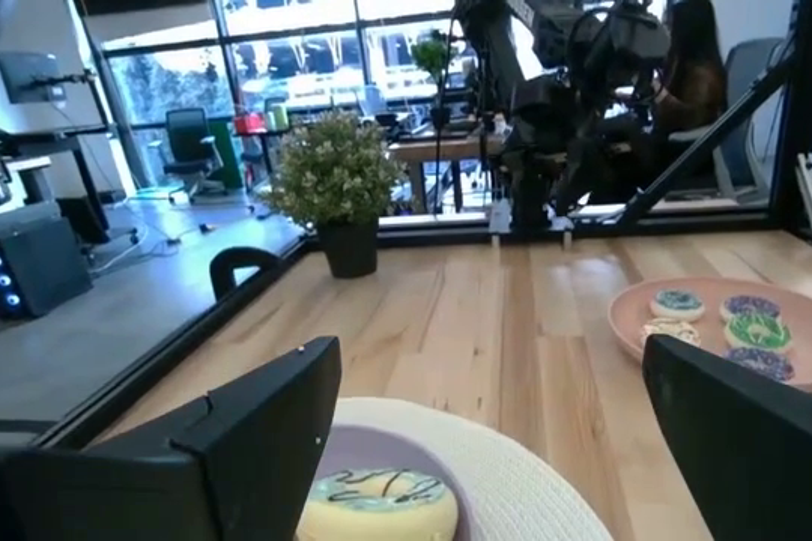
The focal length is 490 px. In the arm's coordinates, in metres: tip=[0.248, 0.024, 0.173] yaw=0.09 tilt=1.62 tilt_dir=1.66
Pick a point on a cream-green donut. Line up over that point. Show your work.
Cream-green donut: at (378, 504)
Where the gripper would land: below the image
Gap right in the image ~ -0.055 m
Gap up in the image ~ 0.088 m
Image right, in the arm's axes = (cos(yaw), sin(yaw)) = (cos(0.09), sin(0.09)) = (0.996, 0.090)
Image up, in the arm's axes = (-sin(yaw), cos(yaw)) = (-0.090, 0.996)
Move = gap right * image right + gap up * image up = -0.055 * (0.996, 0.090) + 0.088 * (-0.090, 0.996) = (-0.063, 0.083) m
Target = tip + move = (0.248, 0.024) + (-0.063, 0.083) = (0.185, 0.107) m
Length of the move = sqrt((-0.063)**2 + 0.083**2) = 0.104 m
Lined up before the move (within 0.02 m)? 0.104 >= 0.02, so no
